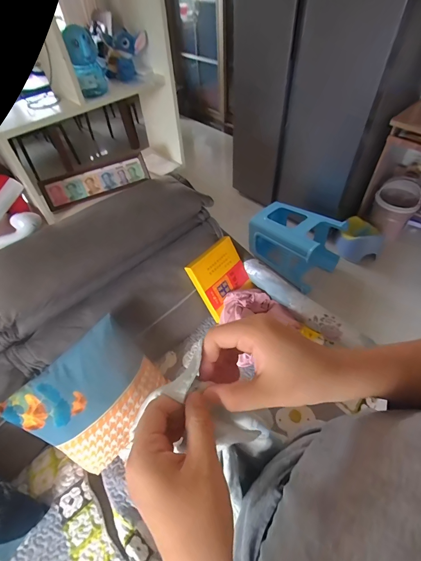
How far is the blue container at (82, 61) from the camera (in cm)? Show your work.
Edge pixels: (73, 24), (98, 97)
True size: about 24.5 cm
Size in pixels = sqrt((98 - 73)^2 + (97 - 24)^2) = 77 px
Focal length: about 290 px
Distance from the camera = focal length * true size / size in pixels = 290 * 24.5 / 77 = 92.3 cm
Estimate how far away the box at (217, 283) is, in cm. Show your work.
Edge pixels: (185, 266), (218, 323)
True size: about 25.8 cm
Size in pixels = sqrt((218 - 185)^2 + (323 - 266)^2) = 66 px
Distance from the camera = focal length * true size / size in pixels = 290 * 25.8 / 66 = 113.4 cm
